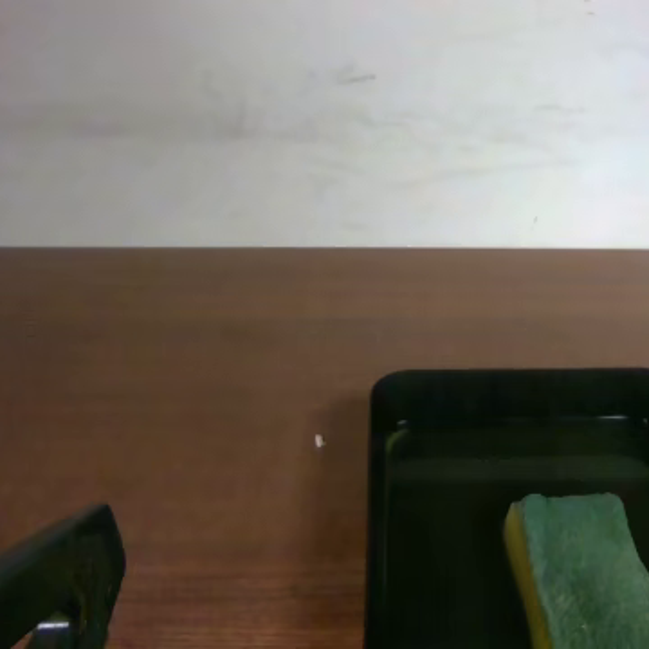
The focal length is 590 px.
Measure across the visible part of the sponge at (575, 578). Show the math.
Actual size ≈ 5.4 cm
Opposite edges: (522, 593), (640, 561)
Size in the image = √((640 − 522)² + (593 − 561)²) = 122 px
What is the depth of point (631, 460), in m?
0.348
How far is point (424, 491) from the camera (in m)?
0.325
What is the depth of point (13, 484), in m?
0.329
